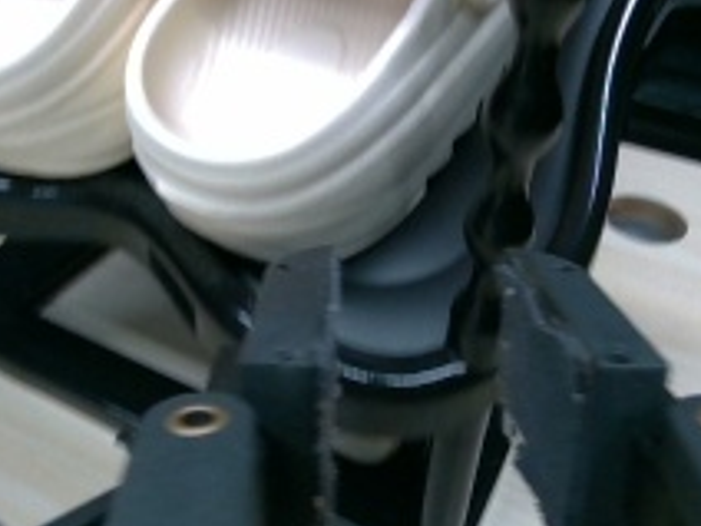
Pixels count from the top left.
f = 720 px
Operator: Pixel column 289, row 289 — depth? Use m. Return JSON.
Robot: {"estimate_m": 0.093}
Operator: is pixel column 368, row 4 nearer to camera compared to pixel column 219, row 411
Return JSON.
Robot: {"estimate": false}
Operator: Distance of pixel column 355, row 524 from the lens? Use m. Return JSON.
Robot: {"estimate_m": 0.254}
Operator: What's the camera's distance to pixel column 107, row 150? Use m. Return JSON.
Robot: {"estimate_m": 0.228}
Operator: Tell me the distance from the camera to pixel column 345, row 186. Use m. Return JSON.
Robot: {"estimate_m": 0.186}
Operator: From where this photo was taken, how far away is pixel column 391, row 94? Use m. Return JSON.
Robot: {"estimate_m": 0.183}
